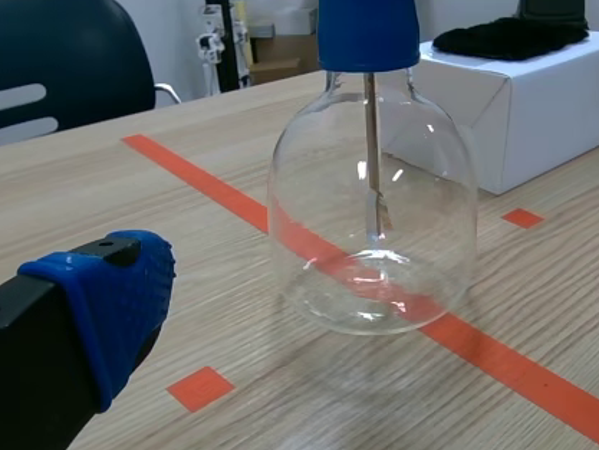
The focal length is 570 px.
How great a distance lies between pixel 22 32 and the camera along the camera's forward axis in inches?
33.65

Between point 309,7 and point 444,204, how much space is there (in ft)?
8.594

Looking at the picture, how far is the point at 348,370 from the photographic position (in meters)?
0.282

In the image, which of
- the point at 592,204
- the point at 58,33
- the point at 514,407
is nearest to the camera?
the point at 514,407

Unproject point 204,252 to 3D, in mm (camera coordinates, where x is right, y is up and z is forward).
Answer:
(-64, -19, 392)

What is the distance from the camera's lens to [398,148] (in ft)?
0.808

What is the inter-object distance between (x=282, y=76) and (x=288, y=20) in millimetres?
287

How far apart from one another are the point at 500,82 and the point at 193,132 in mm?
327

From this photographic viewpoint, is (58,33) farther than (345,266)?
Yes

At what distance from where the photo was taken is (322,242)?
25.4 cm

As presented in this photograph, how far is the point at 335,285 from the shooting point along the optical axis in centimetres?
25.8

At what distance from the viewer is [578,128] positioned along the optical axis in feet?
1.467

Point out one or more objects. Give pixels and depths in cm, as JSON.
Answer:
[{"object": "electroscope", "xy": [374, 180], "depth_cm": 24.5}]

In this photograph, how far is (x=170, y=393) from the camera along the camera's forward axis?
28.0cm

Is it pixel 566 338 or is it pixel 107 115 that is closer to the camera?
pixel 566 338

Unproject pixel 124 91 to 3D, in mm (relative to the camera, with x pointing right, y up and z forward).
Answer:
(-287, 219, 973)

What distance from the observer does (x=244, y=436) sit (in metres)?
0.252

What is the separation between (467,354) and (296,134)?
14.0 cm
